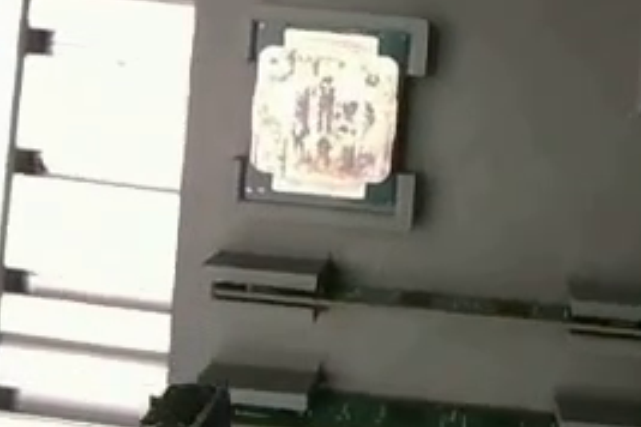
The distance from the camera to the processor chip @ [327, 89] is 28.0 cm.
The width across the processor chip @ [327, 89] works out to 4.3 cm.
